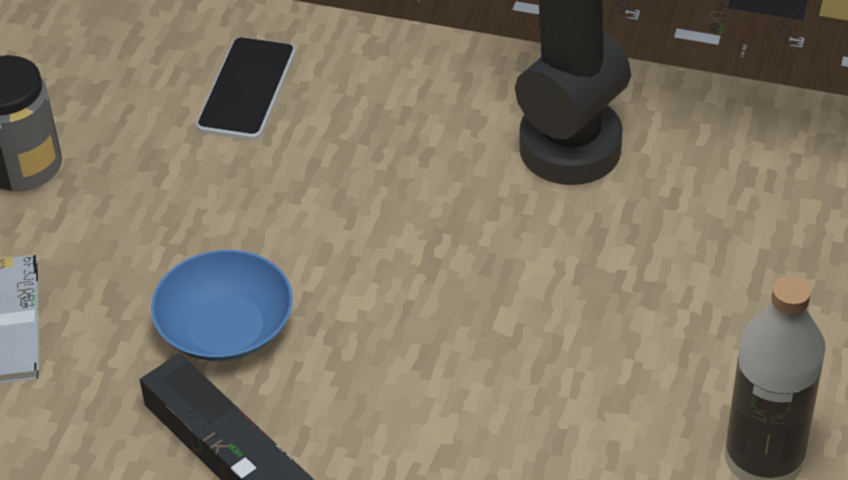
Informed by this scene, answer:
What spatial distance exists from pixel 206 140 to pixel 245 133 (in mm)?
41

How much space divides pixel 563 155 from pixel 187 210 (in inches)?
14.66

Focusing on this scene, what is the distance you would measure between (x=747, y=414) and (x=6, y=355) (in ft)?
2.205

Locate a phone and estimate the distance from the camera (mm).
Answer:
(246, 88), 2076 mm

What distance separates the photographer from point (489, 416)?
1.789 m

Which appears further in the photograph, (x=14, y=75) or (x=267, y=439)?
(x=14, y=75)

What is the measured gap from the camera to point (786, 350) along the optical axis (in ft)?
5.276

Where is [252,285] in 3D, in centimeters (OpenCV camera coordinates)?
(-16.1, 4.3, 188.5)

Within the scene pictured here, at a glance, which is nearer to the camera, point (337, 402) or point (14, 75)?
point (337, 402)

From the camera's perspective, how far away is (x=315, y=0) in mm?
3309

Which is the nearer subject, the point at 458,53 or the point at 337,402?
the point at 337,402

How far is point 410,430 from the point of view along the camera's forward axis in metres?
1.780

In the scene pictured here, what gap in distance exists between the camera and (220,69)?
6.882ft

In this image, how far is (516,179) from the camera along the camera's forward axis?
1.988 metres

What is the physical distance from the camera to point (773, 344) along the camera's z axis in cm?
161.0

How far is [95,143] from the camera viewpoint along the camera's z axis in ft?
6.687

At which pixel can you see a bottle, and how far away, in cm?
[775,387], 162.8 cm

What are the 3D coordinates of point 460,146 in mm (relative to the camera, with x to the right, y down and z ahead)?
(37, -94, 2022)

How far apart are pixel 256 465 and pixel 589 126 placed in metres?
0.493
